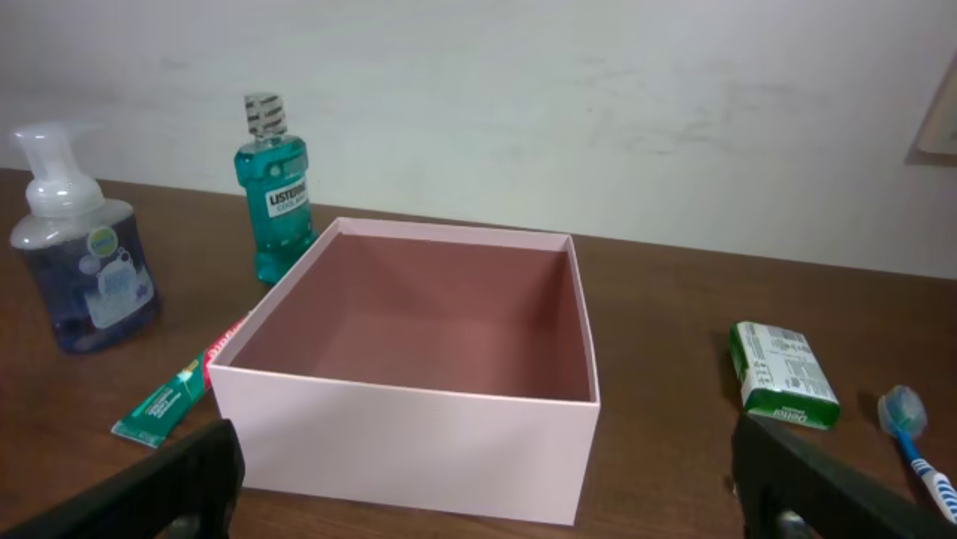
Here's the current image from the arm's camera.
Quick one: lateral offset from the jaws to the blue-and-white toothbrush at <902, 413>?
29.2 centimetres right, approximately.
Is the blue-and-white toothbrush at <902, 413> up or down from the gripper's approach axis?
The gripper should go down.
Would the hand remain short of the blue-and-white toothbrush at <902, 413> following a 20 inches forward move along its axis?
no
